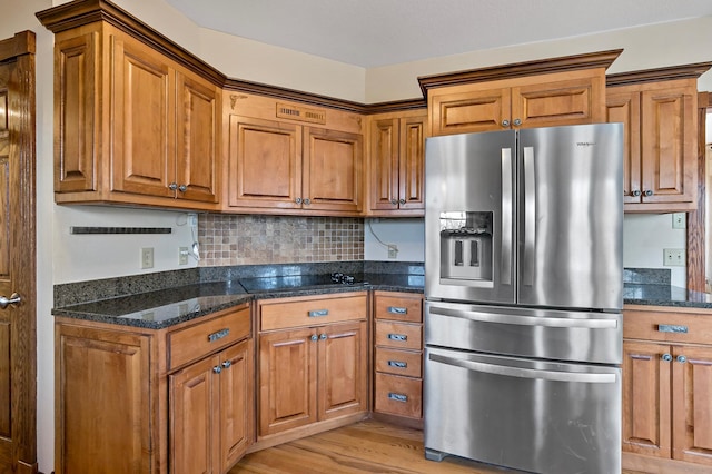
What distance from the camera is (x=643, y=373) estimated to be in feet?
6.82

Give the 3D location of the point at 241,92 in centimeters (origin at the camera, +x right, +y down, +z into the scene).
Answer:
(-72, -91, 251)

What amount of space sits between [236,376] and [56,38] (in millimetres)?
1789

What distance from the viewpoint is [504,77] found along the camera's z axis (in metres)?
2.28

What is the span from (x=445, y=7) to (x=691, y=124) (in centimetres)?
156

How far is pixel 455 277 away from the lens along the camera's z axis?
2178mm

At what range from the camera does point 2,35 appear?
6.40ft

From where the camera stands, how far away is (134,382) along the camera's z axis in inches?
62.9

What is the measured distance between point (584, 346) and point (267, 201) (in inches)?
78.1

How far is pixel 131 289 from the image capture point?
7.11 ft

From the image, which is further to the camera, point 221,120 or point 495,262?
point 221,120

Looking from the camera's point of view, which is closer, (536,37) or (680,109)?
(680,109)

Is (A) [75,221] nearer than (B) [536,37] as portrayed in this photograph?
Yes

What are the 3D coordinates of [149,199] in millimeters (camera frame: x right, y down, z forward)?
(-986, -178, 1900)

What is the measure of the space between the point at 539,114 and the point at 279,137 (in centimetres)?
159

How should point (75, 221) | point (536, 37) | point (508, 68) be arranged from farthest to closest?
point (536, 37), point (508, 68), point (75, 221)

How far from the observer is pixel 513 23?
8.55 ft

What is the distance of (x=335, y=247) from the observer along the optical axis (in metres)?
3.27

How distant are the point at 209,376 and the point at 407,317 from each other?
1.23m

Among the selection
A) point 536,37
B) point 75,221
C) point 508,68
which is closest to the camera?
point 75,221

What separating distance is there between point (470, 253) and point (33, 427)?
2294 mm

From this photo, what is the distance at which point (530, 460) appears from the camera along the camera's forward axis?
2029 mm

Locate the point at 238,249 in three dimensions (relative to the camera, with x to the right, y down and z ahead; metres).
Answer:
(-0.85, 0.09, 2.89)
